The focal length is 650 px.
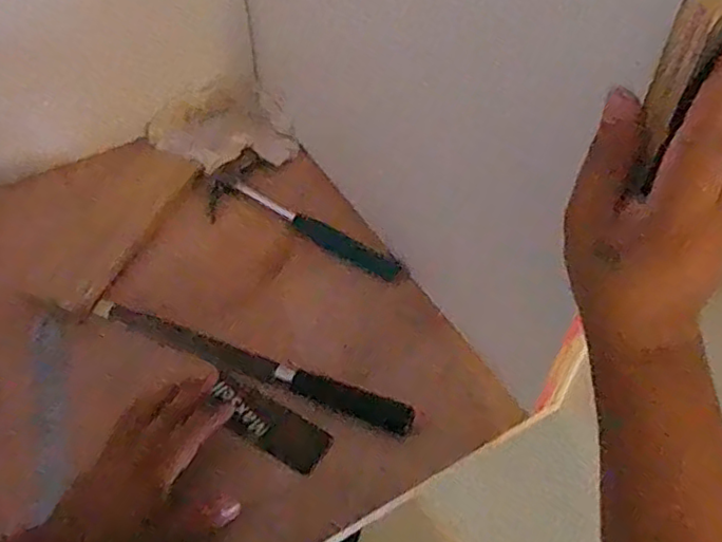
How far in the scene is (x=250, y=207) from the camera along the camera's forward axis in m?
0.733

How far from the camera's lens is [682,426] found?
0.346 metres

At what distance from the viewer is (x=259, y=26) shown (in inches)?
31.42

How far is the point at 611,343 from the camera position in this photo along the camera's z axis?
1.142 feet

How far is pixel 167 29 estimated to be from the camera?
2.573 ft

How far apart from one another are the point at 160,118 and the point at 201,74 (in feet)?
0.249

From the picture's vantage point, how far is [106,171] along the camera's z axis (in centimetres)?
78.4

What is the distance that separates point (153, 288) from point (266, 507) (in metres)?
0.265

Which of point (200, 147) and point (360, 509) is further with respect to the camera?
point (200, 147)

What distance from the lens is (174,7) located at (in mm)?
774

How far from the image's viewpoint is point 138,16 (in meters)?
0.764

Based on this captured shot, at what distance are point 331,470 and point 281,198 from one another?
1.061 ft

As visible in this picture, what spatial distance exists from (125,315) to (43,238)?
14.5cm

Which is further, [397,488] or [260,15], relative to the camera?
[260,15]

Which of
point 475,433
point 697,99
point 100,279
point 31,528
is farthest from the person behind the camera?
point 100,279

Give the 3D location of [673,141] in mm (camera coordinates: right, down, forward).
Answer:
(137, -57, 284)

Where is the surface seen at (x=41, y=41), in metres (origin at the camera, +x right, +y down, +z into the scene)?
(-0.362, -0.259, 0.731)

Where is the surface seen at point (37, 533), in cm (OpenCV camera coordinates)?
(-24.1, 19.5, 48.0)

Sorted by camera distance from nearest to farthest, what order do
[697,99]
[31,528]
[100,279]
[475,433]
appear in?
[697,99], [31,528], [475,433], [100,279]

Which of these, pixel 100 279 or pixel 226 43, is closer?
pixel 100 279

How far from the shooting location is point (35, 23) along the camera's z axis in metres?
0.719

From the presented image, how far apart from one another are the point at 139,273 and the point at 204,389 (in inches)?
7.36

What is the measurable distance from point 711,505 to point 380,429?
28.7 centimetres
